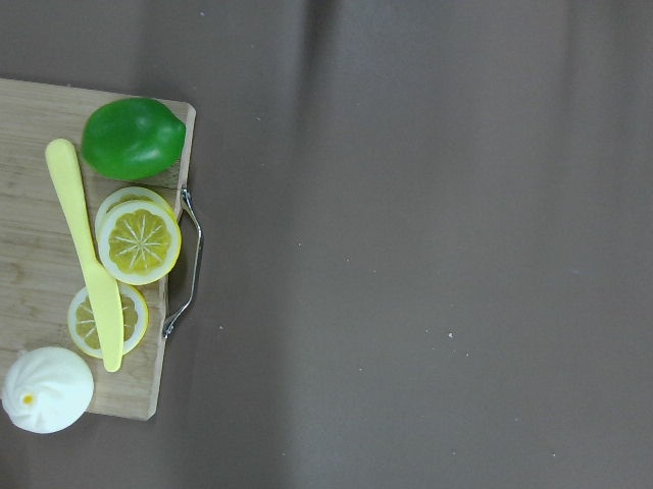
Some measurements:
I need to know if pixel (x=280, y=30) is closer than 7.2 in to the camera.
No
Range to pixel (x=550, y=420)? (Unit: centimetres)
Somewhere near 36.5 cm.
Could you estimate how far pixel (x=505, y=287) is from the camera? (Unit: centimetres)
Depth: 36.4 cm.
